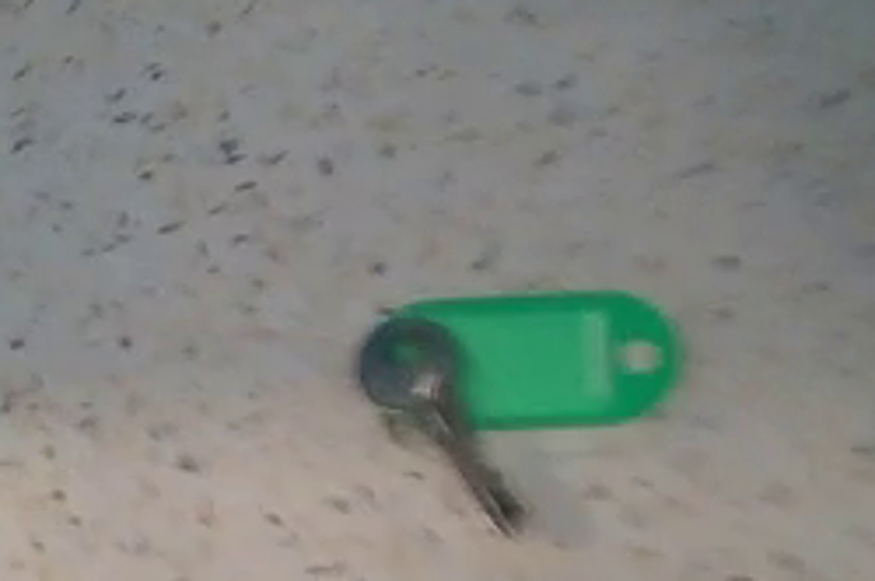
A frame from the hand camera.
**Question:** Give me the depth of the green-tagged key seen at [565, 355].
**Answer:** I'd estimate 212 mm.

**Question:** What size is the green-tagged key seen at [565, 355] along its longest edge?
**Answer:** I'd say 34 mm.

